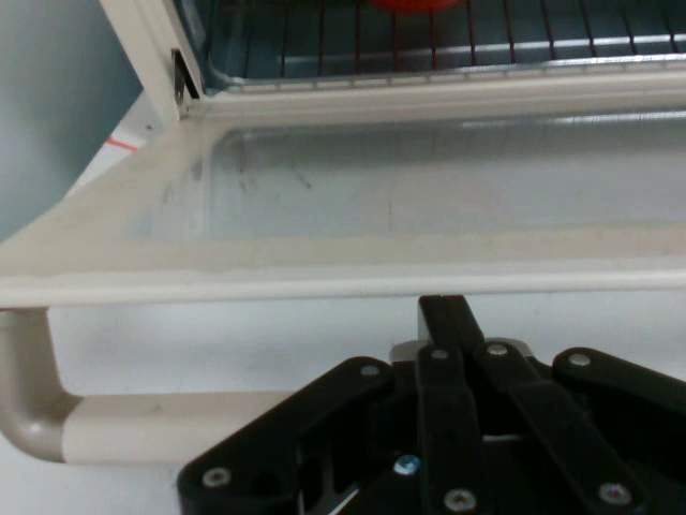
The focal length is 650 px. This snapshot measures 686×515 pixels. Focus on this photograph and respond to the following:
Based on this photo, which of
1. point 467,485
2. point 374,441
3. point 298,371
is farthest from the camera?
point 298,371

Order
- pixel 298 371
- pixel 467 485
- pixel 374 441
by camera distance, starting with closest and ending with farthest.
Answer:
pixel 467 485 → pixel 374 441 → pixel 298 371

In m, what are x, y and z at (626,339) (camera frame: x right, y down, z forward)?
(0.134, 0.039, 0.310)

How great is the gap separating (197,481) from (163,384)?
9.02 inches

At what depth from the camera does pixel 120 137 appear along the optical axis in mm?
467

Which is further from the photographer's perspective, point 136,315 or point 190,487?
point 136,315

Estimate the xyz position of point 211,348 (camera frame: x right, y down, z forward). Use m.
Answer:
(-0.068, 0.047, 0.333)

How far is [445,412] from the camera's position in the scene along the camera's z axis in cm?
11.6

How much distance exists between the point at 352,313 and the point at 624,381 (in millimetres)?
208

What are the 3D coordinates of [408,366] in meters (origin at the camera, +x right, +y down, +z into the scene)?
(0.015, 0.025, 0.150)

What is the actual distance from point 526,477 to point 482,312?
0.219 m

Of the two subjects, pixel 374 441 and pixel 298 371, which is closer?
pixel 374 441

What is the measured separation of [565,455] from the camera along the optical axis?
0.336 ft

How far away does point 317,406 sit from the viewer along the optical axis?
126 millimetres

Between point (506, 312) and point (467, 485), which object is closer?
point (467, 485)

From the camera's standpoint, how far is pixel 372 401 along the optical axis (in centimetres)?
13.3

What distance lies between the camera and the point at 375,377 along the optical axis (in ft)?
0.448

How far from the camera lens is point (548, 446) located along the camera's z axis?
0.105 metres

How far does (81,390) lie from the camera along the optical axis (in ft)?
1.075

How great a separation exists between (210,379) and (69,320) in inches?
3.69

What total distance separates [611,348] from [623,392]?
187mm

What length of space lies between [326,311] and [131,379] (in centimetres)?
10.4

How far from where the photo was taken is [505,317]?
0.325 metres
